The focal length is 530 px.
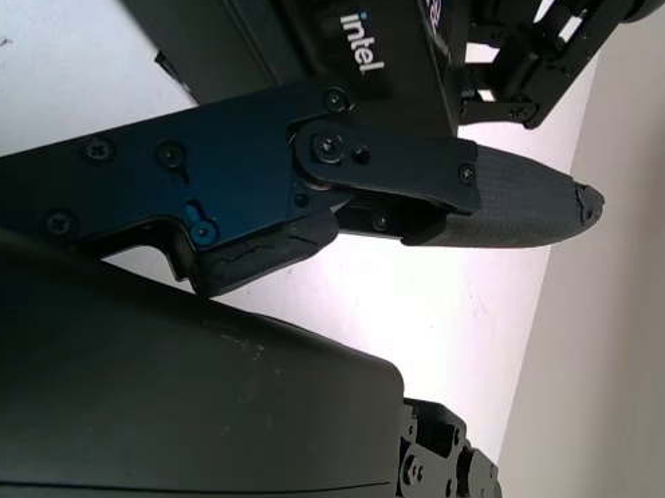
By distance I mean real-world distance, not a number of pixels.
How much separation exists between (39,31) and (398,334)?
22.2 centimetres

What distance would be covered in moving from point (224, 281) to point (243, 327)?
0.036ft

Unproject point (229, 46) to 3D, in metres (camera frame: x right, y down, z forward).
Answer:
(-0.027, -0.054, 0.141)

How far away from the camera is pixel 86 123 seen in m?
0.142

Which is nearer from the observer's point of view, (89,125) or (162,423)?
(162,423)

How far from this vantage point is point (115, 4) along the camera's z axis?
0.144 metres

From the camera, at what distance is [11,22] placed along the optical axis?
0.412 feet

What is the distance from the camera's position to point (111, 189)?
0.240ft

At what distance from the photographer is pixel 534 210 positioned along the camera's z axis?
0.336ft

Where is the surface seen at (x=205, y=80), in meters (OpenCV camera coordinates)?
(-0.038, -0.050, 0.157)

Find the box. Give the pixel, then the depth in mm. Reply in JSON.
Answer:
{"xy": [311, 3], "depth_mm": 141}

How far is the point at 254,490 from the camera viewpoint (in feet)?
0.238

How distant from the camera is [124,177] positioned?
2.92 inches

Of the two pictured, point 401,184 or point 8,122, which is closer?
point 401,184

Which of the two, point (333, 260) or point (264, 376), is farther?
point (333, 260)

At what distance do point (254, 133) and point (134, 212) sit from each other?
0.072ft

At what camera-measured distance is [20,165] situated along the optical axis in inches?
2.72
